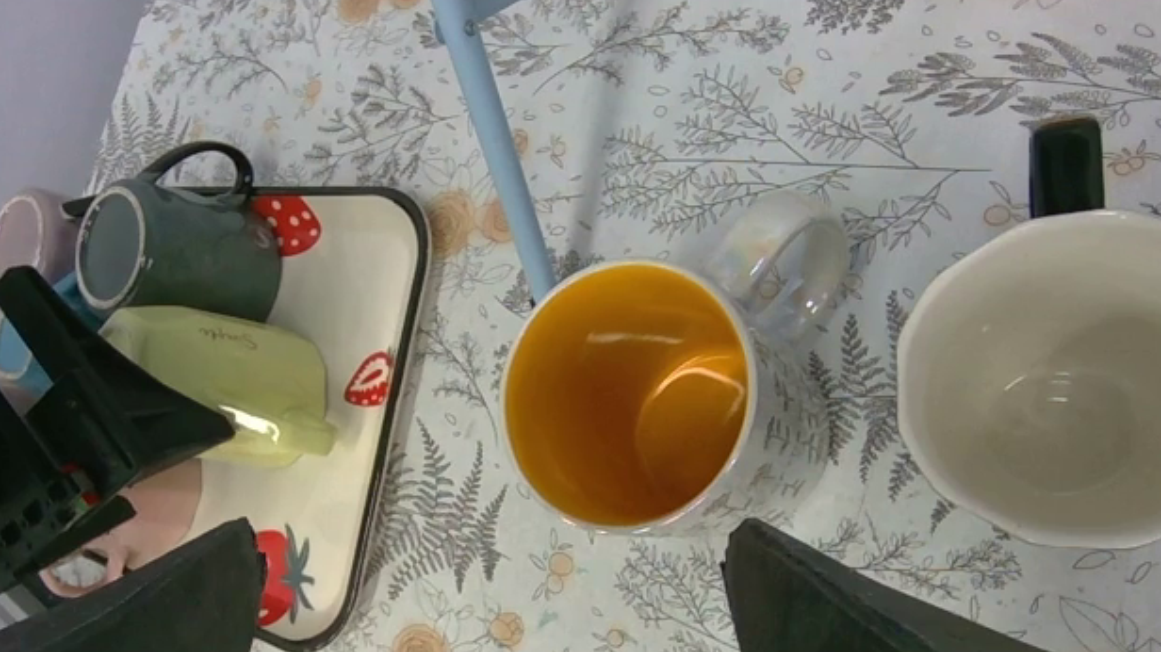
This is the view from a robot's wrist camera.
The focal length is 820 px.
direction to move the black handle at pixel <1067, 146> to reach the pale green mug at pixel <240, 366>, left or right: left
In this shot, the vertical image direction of the pink mug at pixel <163, 498> with respect to the pale green mug at pixel <240, 366> is down.
toward the pink mug at pixel <163, 498>, the camera-relative depth direction for the black handle: farther
If the black handle were picked up and set down at the pink mug at pixel <163, 498>, it would have traveled across the image to the left.
